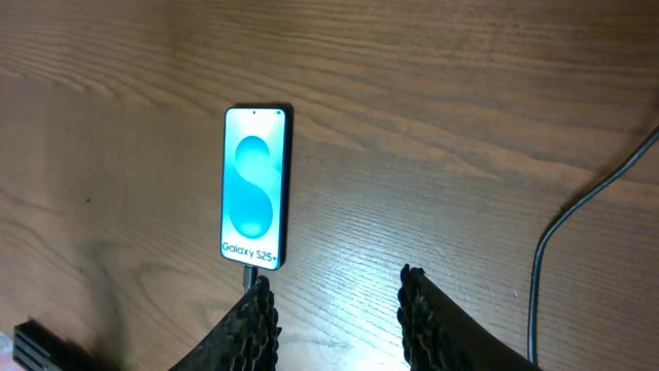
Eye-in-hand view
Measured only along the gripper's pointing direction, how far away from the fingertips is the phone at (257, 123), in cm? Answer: About 24.5 cm
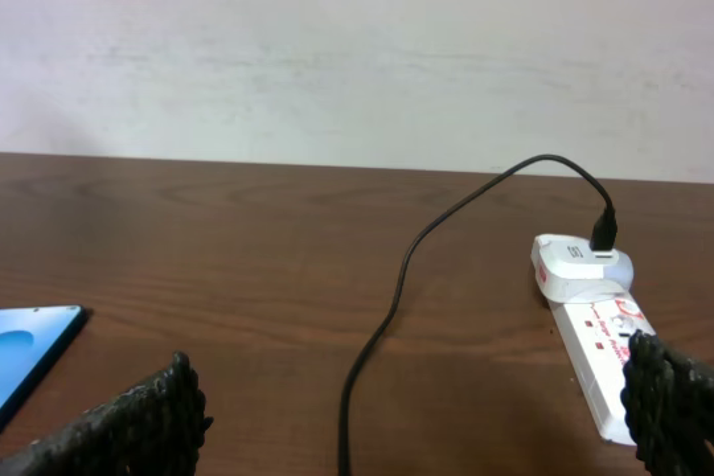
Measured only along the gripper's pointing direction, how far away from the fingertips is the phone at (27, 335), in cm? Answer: About 18.1 cm
